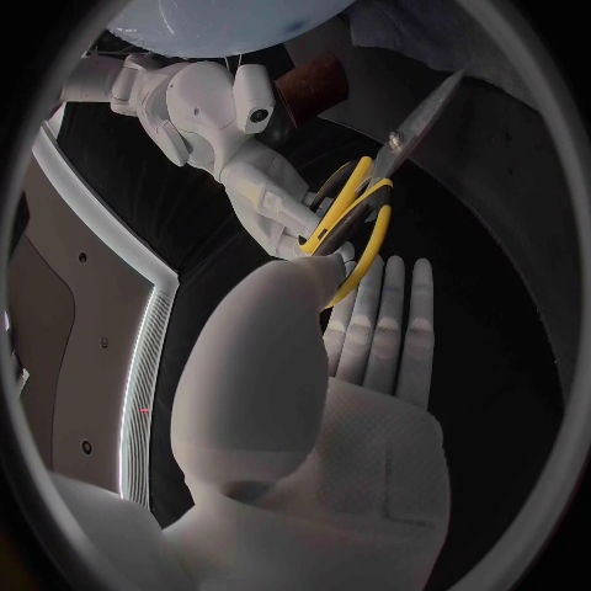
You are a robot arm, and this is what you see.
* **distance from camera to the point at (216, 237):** 47.0 inches
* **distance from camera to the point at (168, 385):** 31.5 inches
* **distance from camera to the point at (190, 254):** 50.4 inches
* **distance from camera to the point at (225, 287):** 33.3 inches
